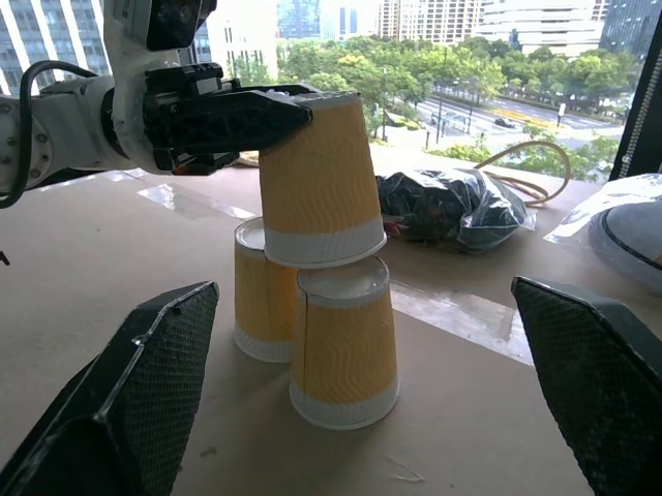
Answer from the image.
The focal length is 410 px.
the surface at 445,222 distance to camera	38.7 cm
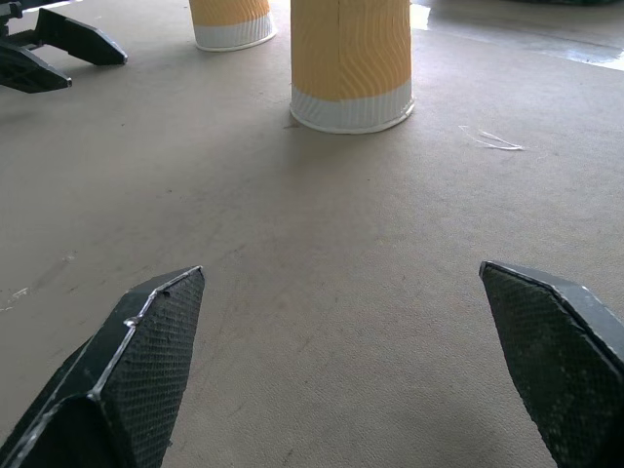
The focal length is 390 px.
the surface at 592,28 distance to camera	27.3 cm
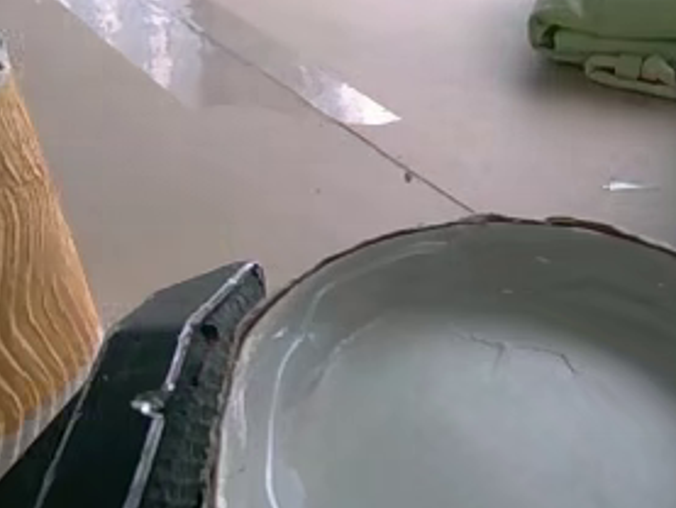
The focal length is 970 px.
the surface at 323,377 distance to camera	7.9 cm
